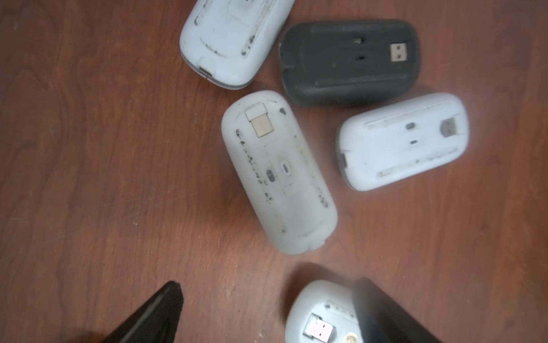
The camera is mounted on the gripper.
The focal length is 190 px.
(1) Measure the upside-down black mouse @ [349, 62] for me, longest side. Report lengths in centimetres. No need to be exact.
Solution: About 11cm.
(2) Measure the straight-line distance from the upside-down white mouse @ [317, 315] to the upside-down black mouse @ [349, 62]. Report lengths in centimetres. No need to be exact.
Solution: About 17cm.
